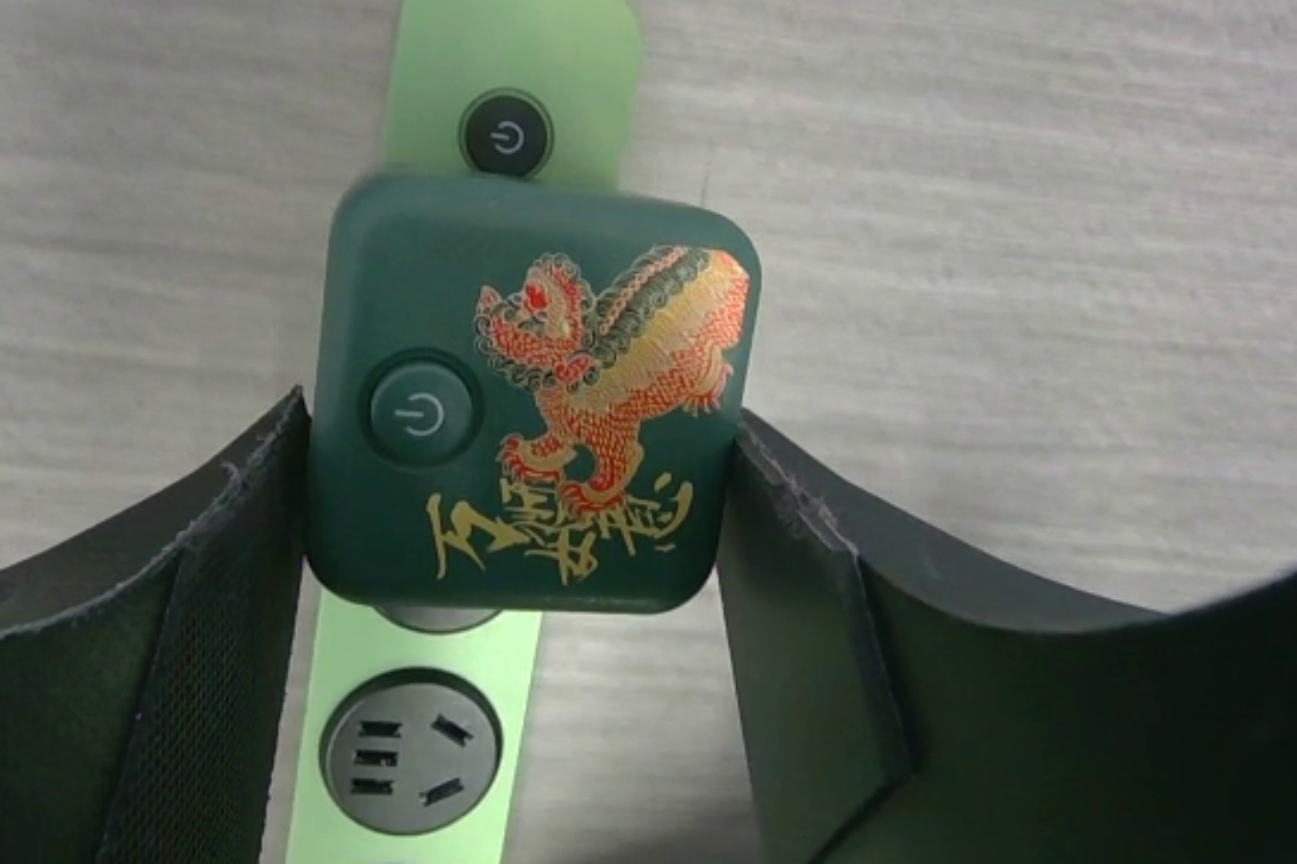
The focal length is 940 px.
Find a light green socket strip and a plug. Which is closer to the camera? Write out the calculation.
Light green socket strip: pixel (486, 27), depth ≈ 16.4 cm
Plug: pixel (412, 741), depth ≈ 19.3 cm
Compare the depths: 16.4 < 19.3
Closer: light green socket strip
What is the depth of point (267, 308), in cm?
20.6
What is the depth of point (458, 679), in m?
0.194
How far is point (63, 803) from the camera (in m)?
0.065
